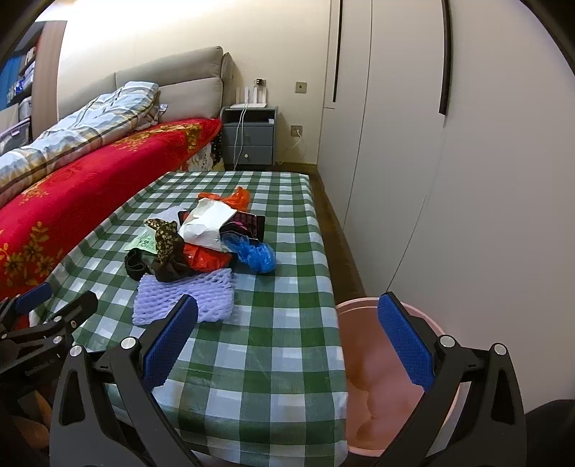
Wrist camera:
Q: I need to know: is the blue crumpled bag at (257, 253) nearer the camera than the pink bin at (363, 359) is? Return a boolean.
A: true
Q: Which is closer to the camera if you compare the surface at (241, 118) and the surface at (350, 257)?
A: the surface at (350, 257)
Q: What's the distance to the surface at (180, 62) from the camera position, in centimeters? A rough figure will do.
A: 96 centimeters
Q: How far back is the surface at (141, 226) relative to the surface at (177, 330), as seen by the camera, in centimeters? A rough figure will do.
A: 32 centimeters
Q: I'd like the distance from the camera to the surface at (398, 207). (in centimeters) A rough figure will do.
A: 47 centimeters
